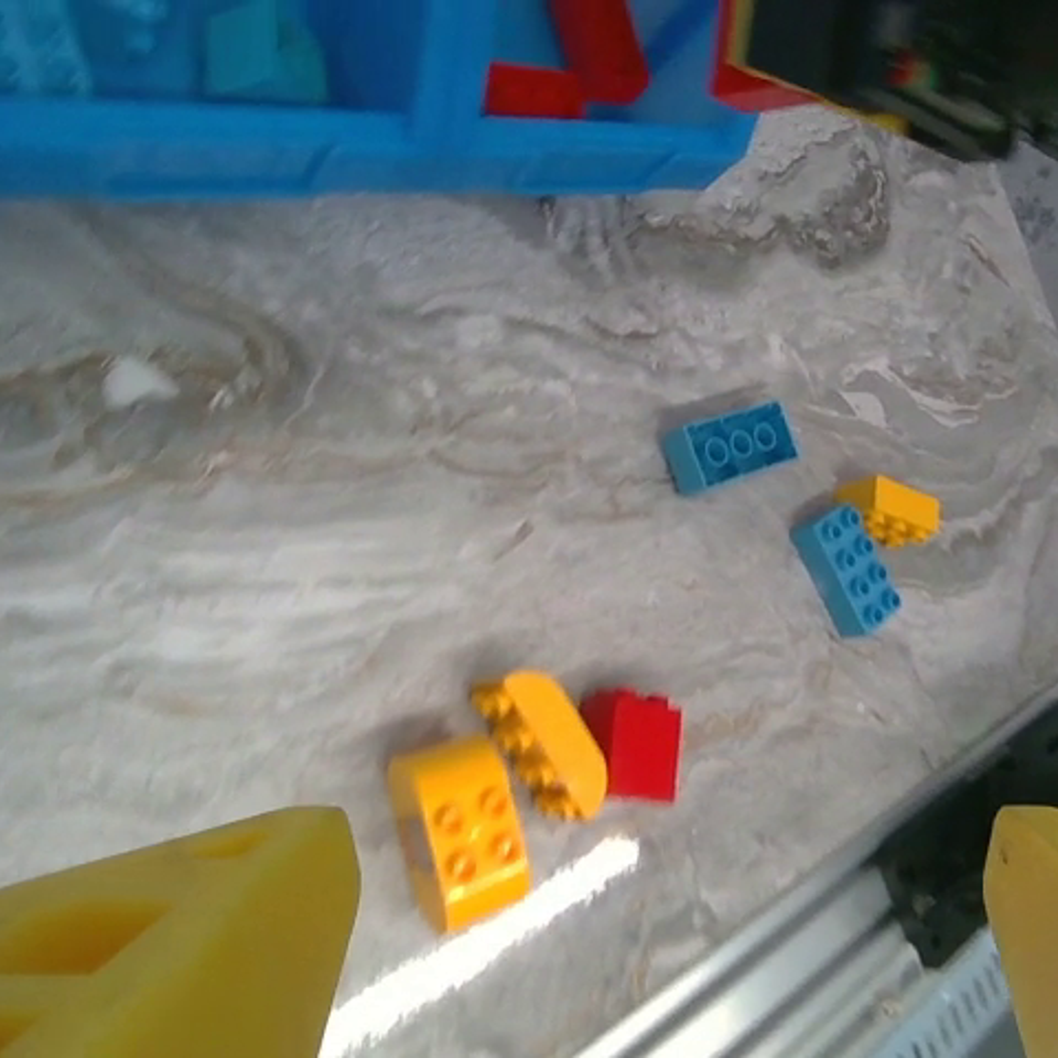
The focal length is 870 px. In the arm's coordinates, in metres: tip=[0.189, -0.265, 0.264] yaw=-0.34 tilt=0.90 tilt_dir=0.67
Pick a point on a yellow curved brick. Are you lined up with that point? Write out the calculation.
Yellow curved brick: pixel (538, 728)
Going straight down, the gripper lands at: (265, 802)
Offset right in the picture ≈ 0.086 m
Offset up in the picture ≈ 0.026 m
Picture right, in the arm's axes = (cos(yaw), sin(yaw)) = (cos(-0.34), sin(-0.34)) = (0.943, -0.333)
Picture up, in the arm's axes = (-sin(yaw), cos(yaw)) = (0.333, 0.943)
Move = offset right * picture right + offset up * picture up = 0.086 * (0.943, -0.333) + 0.026 * (0.333, 0.943) = (0.090, -0.004) m
Target = tip + move = (0.189, -0.265) + (0.090, -0.004) = (0.279, -0.269) m
Length of the move = sqrt(0.090^2 + (-0.004)^2) = 0.090 m
Lined up (within 0.02 m)? 0.090 >= 0.02, so no
